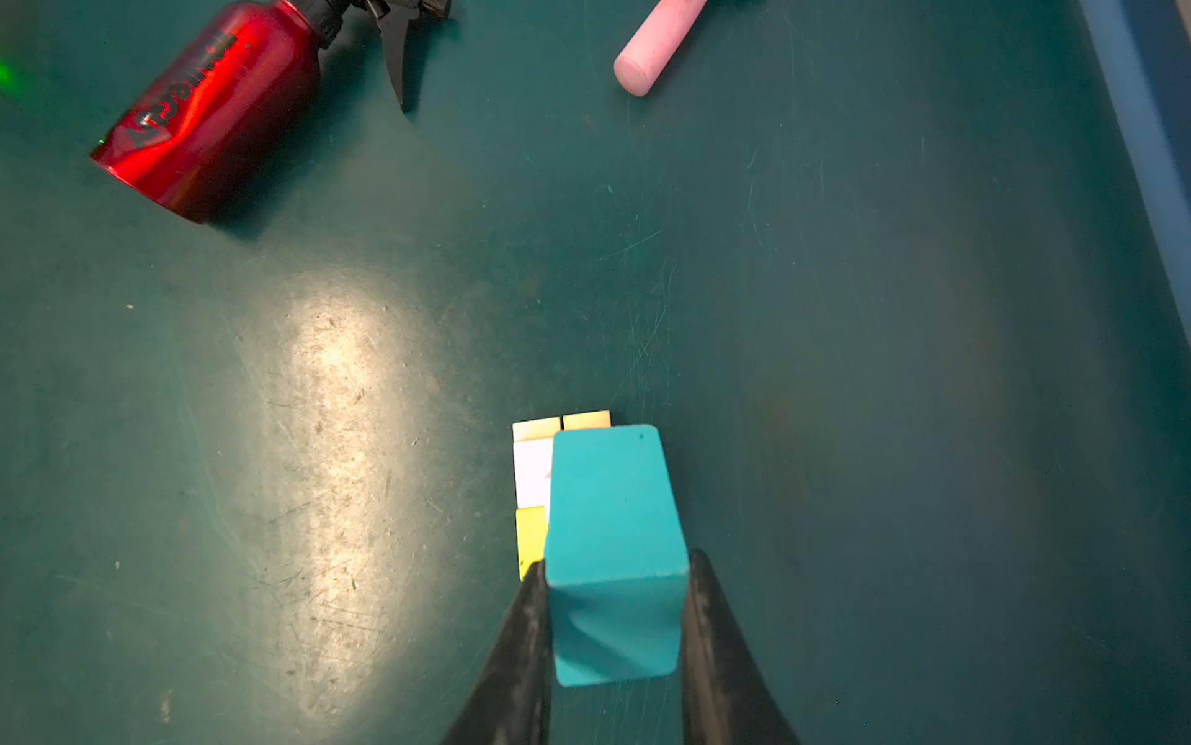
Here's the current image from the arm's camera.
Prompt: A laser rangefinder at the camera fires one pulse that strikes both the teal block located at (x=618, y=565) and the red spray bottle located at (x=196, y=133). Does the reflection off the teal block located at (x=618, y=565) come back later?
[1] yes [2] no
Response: [2] no

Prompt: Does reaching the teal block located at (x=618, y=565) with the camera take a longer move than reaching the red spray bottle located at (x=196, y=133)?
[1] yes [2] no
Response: [2] no

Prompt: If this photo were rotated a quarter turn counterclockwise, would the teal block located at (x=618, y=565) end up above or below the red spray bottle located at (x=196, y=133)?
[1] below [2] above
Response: [2] above

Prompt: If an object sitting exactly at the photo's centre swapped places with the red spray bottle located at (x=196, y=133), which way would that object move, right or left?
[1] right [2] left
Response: [2] left

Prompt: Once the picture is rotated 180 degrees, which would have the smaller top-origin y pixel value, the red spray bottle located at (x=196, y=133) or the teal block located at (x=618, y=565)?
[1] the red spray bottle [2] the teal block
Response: [2] the teal block

